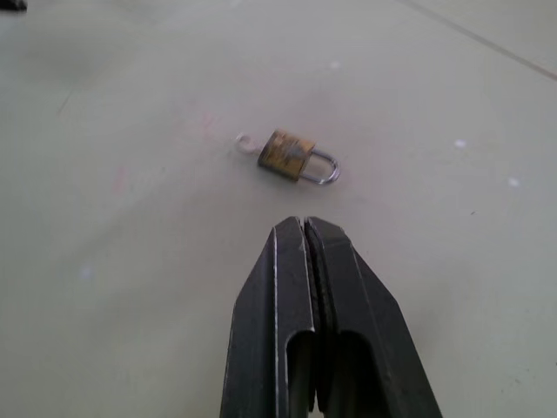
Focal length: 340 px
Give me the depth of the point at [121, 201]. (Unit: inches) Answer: Approx. 6.3 inches.
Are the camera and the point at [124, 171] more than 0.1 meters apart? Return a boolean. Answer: True
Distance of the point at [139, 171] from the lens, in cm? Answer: Approx. 17.0 centimeters.
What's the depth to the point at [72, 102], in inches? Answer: Approx. 7.3 inches.
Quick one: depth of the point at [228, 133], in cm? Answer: Approx. 18.3 centimeters.
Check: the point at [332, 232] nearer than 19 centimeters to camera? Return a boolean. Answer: True
